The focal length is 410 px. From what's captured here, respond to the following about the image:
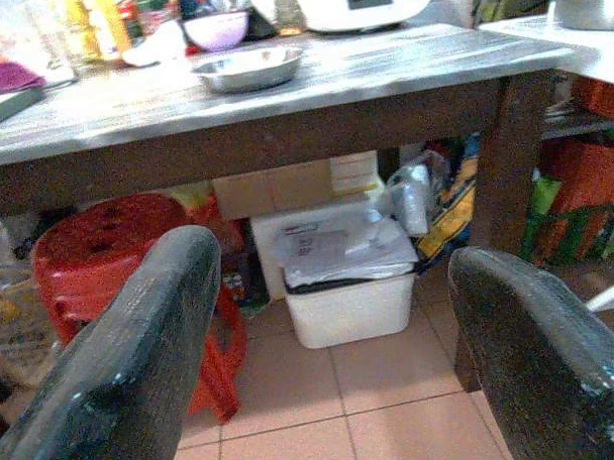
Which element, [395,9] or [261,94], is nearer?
[261,94]

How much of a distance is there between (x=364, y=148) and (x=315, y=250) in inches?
18.44

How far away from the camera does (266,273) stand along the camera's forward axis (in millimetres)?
1169

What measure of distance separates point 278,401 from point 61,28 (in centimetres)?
97.7

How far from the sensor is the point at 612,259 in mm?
1188

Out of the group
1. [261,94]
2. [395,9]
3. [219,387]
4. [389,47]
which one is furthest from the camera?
[219,387]

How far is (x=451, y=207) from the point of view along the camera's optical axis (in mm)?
1006

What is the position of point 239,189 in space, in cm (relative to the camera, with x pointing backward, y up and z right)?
(-105.3, 10.6, -17.2)

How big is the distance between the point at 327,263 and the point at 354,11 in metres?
0.535

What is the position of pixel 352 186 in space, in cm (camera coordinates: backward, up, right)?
(-113.9, 12.3, 12.8)

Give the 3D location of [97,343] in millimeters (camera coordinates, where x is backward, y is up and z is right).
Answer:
(-62, -17, -32)

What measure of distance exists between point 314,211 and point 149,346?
1.037 m

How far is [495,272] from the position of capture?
3.27 inches

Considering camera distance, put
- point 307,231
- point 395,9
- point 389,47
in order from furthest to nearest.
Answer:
point 307,231
point 395,9
point 389,47

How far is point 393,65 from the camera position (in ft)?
1.800

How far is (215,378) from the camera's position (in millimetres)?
891

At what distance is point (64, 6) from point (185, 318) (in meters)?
1.117

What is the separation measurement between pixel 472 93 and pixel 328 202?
62.2cm

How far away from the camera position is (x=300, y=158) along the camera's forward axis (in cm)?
55.5

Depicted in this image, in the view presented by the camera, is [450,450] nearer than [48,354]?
Yes

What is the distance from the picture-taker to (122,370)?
2.26 inches

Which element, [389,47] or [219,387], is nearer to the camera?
[389,47]

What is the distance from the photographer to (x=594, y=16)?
0.577m
